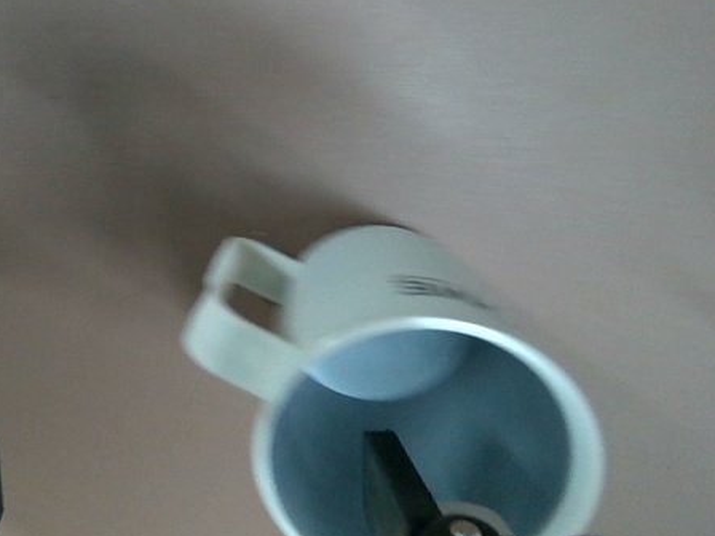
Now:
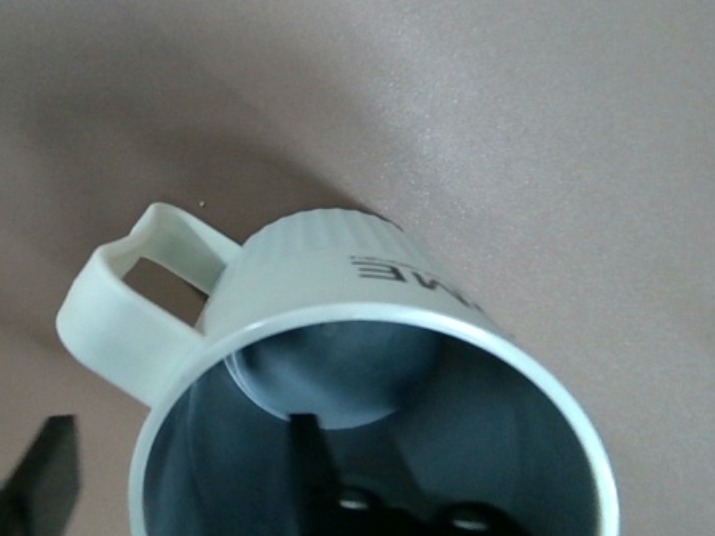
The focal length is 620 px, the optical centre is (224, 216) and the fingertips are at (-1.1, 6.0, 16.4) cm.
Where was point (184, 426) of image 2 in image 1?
[287, 410]
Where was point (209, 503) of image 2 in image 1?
[309, 462]
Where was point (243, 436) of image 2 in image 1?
[323, 411]
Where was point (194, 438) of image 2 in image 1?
[293, 417]
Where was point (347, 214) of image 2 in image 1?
[377, 232]
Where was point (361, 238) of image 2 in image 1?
[395, 256]
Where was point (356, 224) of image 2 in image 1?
[388, 242]
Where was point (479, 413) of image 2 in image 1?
[499, 391]
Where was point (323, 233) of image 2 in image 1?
[368, 257]
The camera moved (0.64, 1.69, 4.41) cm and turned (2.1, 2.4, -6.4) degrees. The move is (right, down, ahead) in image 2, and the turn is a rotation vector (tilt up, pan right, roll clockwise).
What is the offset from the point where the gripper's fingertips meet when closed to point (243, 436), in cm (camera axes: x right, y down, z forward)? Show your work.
Same point in image 1: (323, 411)
Lens distortion: too large to triangulate
Depth by eye: about 17.9 cm
Right of the camera = (x - centre x) * depth / focal length = (243 - 224) * 17.9 / 620 = 0.5 cm
Down from the camera = (y - centre y) * depth / focal length = (436 - 216) * 17.9 / 620 = 6.4 cm
From the fingertips = (right, down, depth) - fingertips = (0.5, 6.4, 17.9) - (-1.1, 6.0, 16.4) = (1.6, 0.4, 1.5) cm
Between the fingers? maybe
